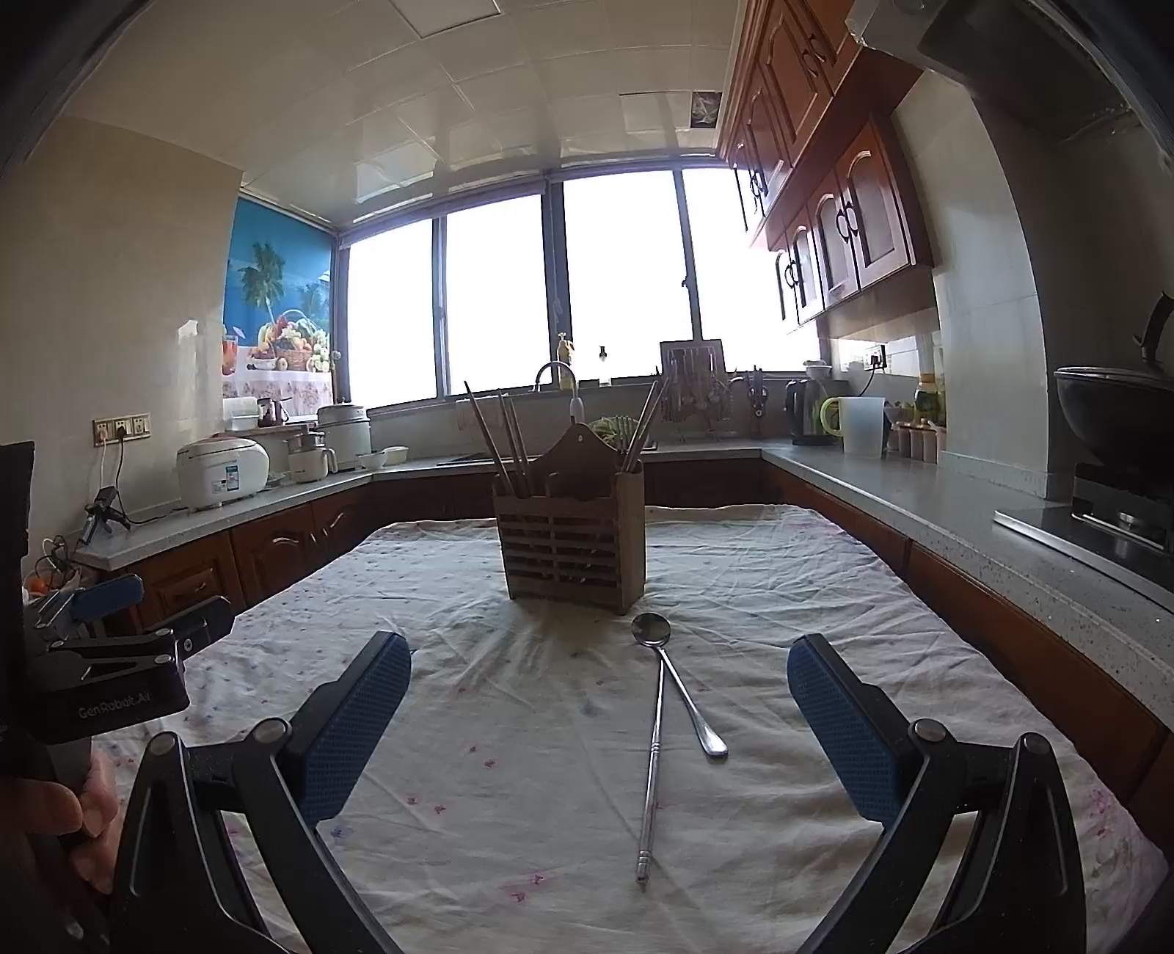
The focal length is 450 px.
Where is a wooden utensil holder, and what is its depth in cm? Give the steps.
Position in the image: (564, 548)
Edge pixels: (502, 554), (644, 537)
Size in pixels = sqrt((644 - 502)^2 + (554 - 537)^2) = 143 px
True size: about 15.7 cm
Distance = focal length * true size / size in pixels = 450 * 15.7 / 143 = 49.4 cm
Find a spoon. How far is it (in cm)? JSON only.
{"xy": [650, 627], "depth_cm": 38.7}
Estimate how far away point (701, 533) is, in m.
0.677
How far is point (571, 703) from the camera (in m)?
0.298
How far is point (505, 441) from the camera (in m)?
2.065
